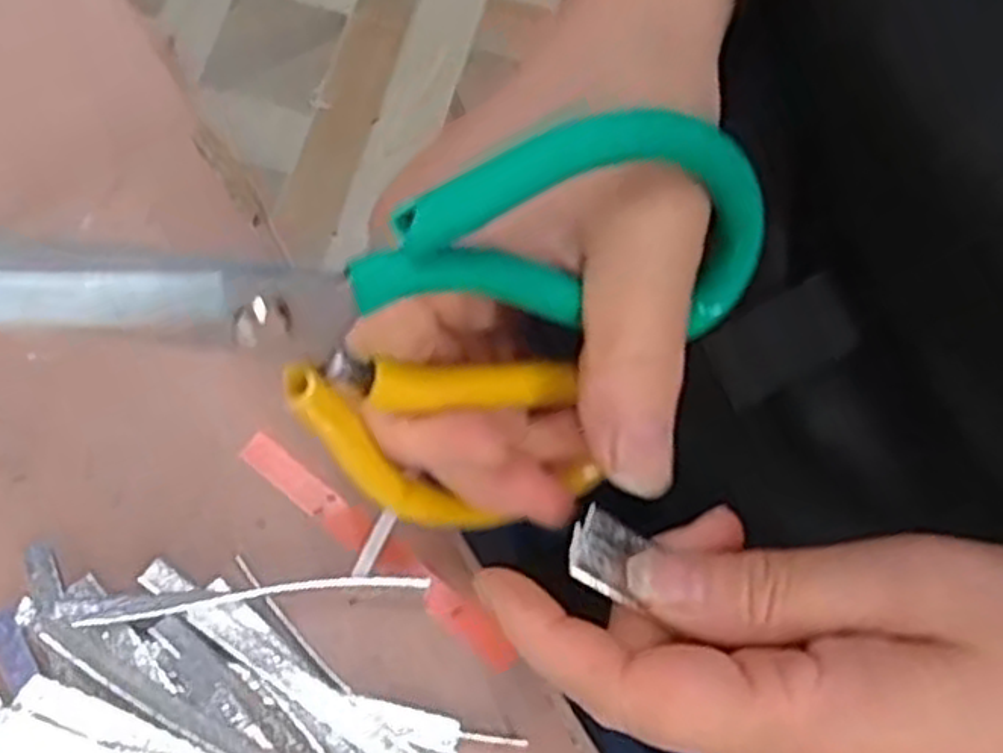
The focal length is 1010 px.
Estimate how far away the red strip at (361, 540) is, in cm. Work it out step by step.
Endpoints: (245, 443), (510, 665)
Actual size: about 10.0 cm
Size in pixels = sqrt((510 - 245)^2 + (665 - 443)^2) = 346 px
Distance from the camera = focal length * actual size / size in pixels = 1010 * 10.0 / 346 = 29.2 cm
